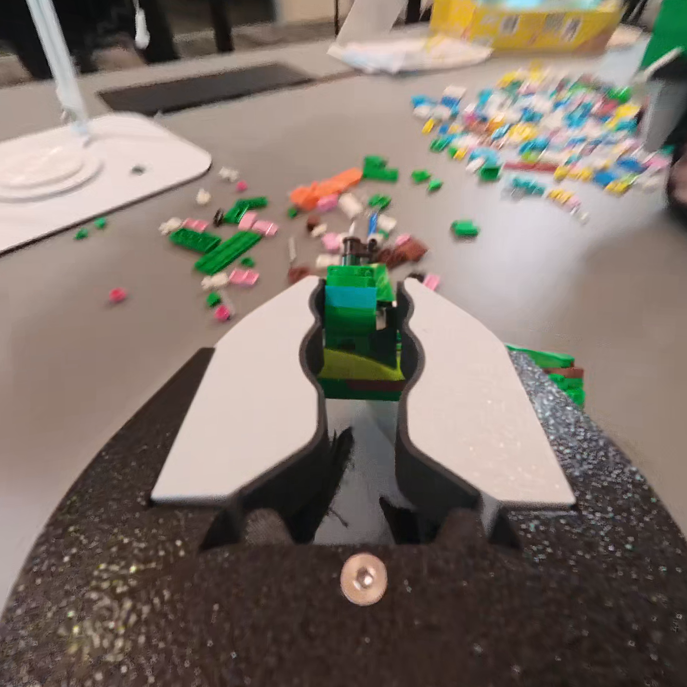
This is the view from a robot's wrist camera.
How far from the camera would you say the spot at pixel (683, 425) is, in cm?
Answer: 18.4 cm
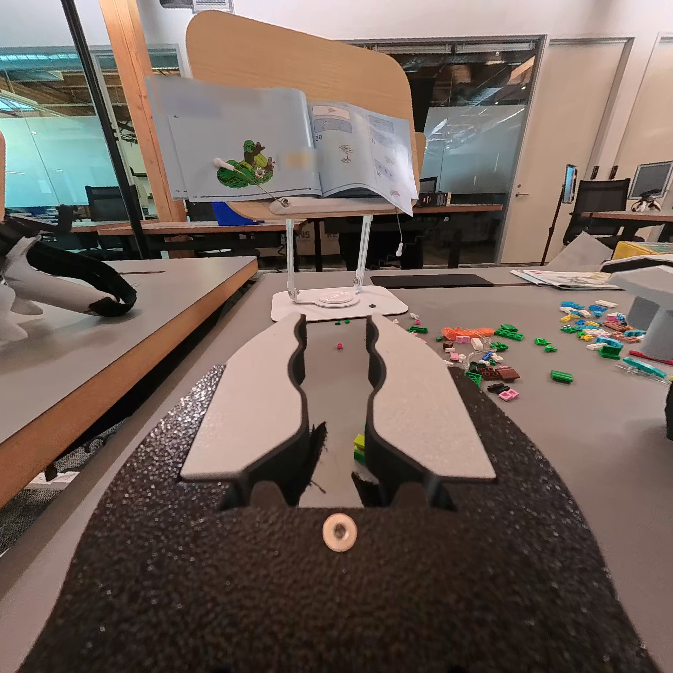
How far from the camera would you say the spot at pixel (327, 82) is, in cm?
Answer: 40.2 cm
